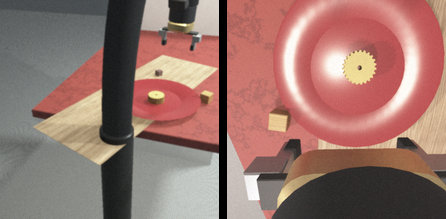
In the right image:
Question: Work out how far left or right the cube is from the claw.
A: right by 9.9 centimeters B: left by 9.9 centimeters
Answer: B

Question: How would the gripper need to translate, in its own coordinates, for its tips to touch the gear?
A: left by 3.3 centimeters, up by 5.8 centimeters, forward by 13.9 centimeters B: right by 3.3 centimeters, up by 5.8 centimeters, forward by 13.9 centimeters C: right by 3.3 centimeters, down by 5.8 centimeters, forward by 13.9 centimeters D: left by 3.3 centimeters, down by 5.8 centimeters, forward by 13.9 centimeters
Answer: B

Question: Does the TCP fall short of the cube after 7 centimeters along its heading?
A: Yes B: No
Answer: A

